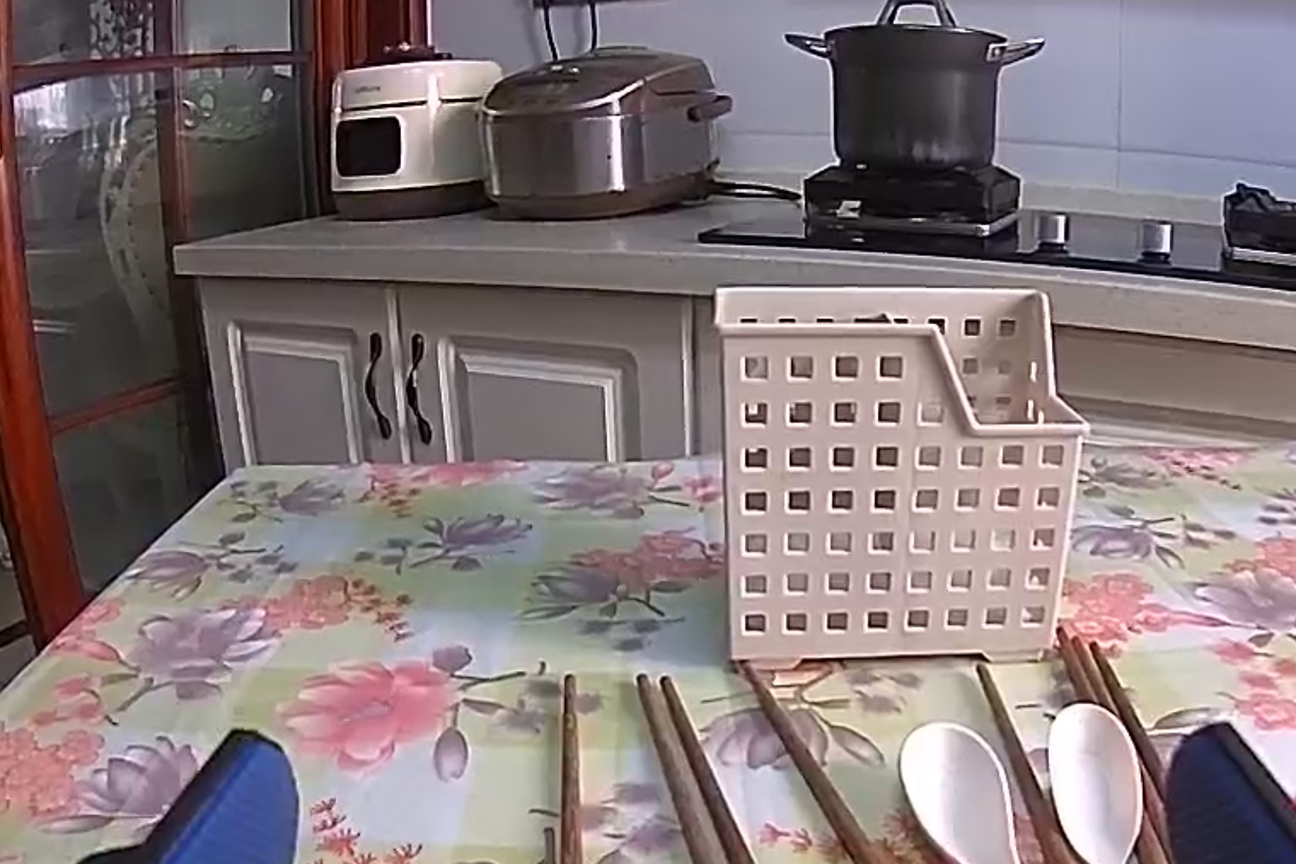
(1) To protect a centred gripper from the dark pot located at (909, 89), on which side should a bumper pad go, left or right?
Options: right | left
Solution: right
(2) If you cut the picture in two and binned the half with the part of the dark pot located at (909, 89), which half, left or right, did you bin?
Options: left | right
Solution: right
